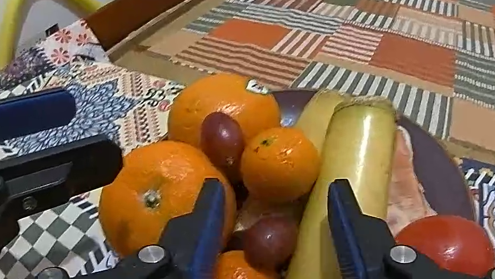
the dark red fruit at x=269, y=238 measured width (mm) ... 22
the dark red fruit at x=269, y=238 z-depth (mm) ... 126
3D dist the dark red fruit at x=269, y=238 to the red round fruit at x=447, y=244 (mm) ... 67
